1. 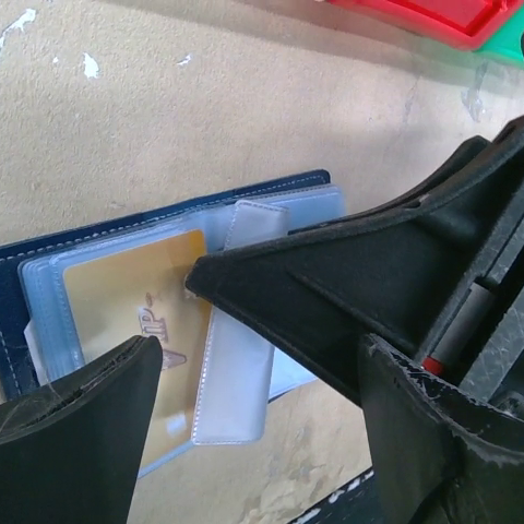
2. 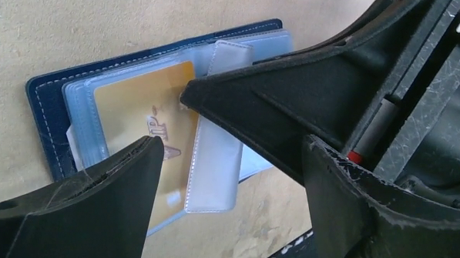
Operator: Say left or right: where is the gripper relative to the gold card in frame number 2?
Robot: Right
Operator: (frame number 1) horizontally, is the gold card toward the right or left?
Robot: Left
